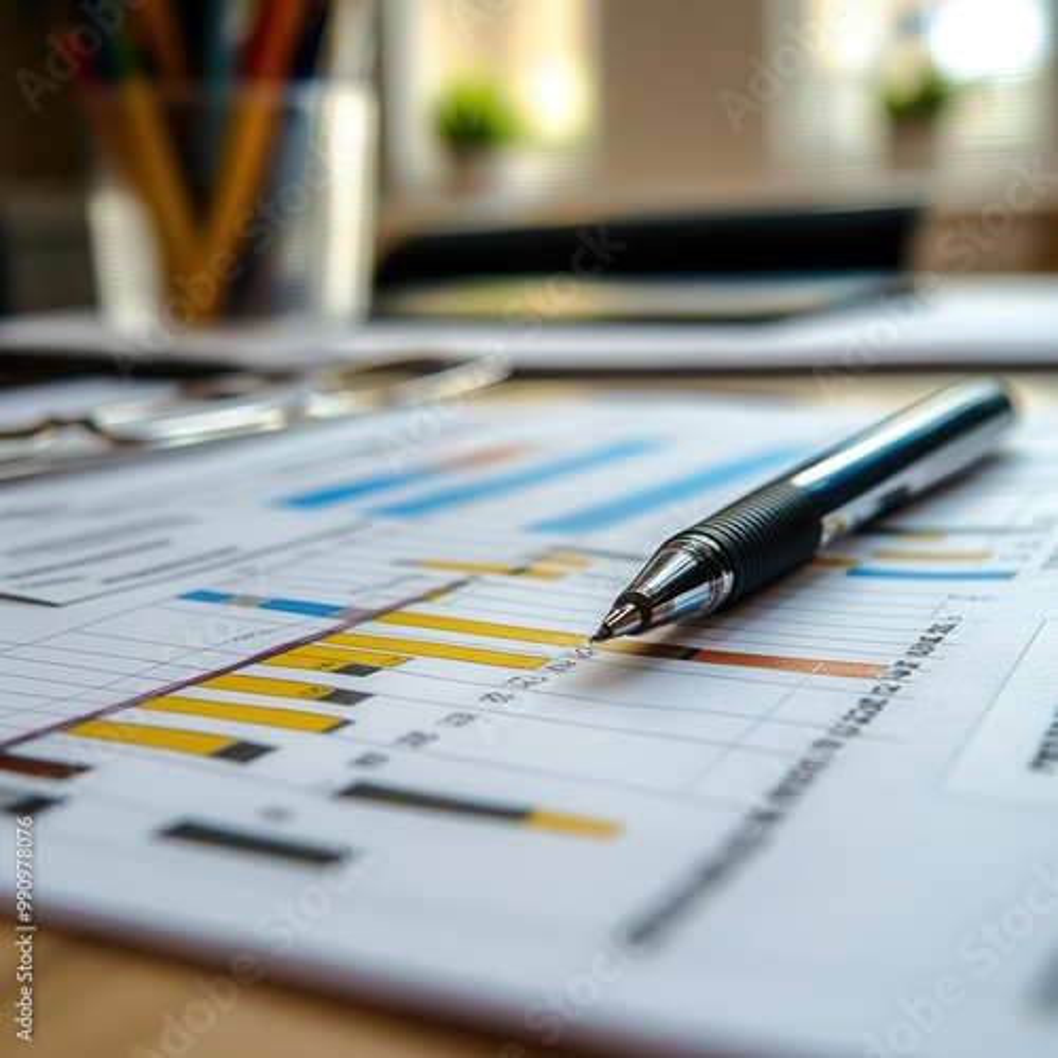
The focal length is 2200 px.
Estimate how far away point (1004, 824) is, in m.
0.236
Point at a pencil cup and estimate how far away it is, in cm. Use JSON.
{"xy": [231, 204], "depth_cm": 58.7}
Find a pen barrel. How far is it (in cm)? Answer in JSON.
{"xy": [904, 453], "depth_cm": 35.4}
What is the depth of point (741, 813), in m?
0.239
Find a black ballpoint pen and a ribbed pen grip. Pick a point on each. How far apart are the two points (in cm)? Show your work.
Black ballpoint pen: pixel (813, 508), depth ≈ 32.0 cm
Ribbed pen grip: pixel (762, 534), depth ≈ 30.3 cm
Gap in the image plane ≈ 1.0 cm
Depth gap = 32.0 − 30.3 = 1.7 cm
Distance = √(gap in the image plane² + depth gap²) = √(1.0² + 1.7²) = 2.0 cm
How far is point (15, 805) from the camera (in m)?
0.244
